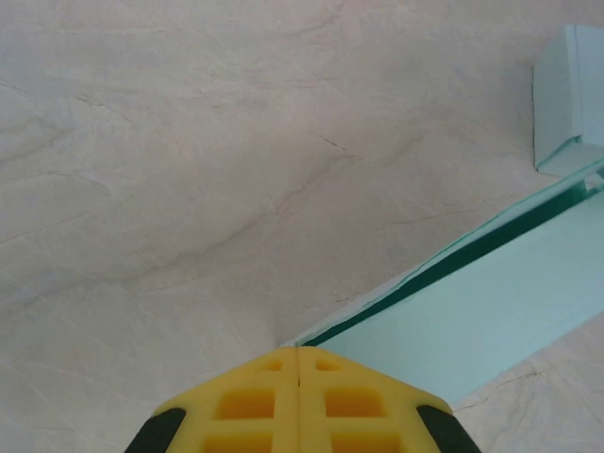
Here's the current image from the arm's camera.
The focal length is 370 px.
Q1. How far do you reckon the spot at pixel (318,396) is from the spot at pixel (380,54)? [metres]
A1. Approximately 0.301 metres.

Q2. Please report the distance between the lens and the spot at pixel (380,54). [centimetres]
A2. I'd estimate 30.4 centimetres.

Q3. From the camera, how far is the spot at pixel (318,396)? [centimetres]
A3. The depth is 6.7 centimetres.

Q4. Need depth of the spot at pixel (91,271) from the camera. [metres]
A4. Looks like 0.234 metres.

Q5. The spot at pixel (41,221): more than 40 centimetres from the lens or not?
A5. No

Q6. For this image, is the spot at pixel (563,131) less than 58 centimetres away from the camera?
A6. Yes

